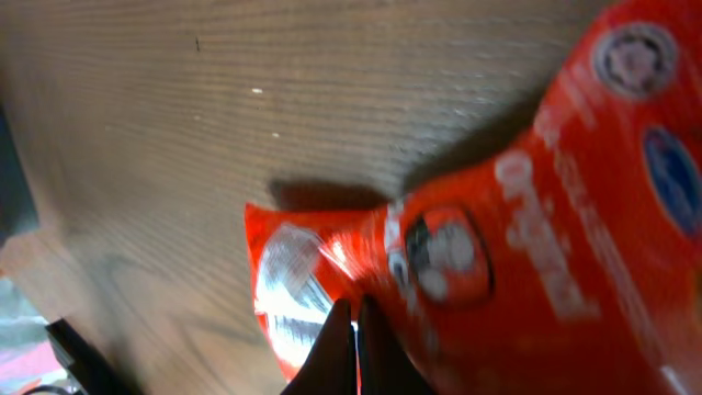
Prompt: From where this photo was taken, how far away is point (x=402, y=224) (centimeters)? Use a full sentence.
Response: The distance from the camera to point (x=402, y=224) is 8.7cm.

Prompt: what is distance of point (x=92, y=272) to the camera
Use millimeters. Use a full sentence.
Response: Point (x=92, y=272) appears at a camera distance of 326mm.

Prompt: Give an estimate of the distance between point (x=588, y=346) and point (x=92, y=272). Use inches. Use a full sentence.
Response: The Euclidean distance from point (x=588, y=346) to point (x=92, y=272) measures 15.1in.

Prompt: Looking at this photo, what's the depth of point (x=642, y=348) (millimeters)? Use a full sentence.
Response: Looking through the camera, point (x=642, y=348) is about 66mm away.

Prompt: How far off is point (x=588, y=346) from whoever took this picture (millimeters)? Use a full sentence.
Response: The depth of point (x=588, y=346) is 70mm.

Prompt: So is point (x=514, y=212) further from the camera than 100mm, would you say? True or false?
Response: False.

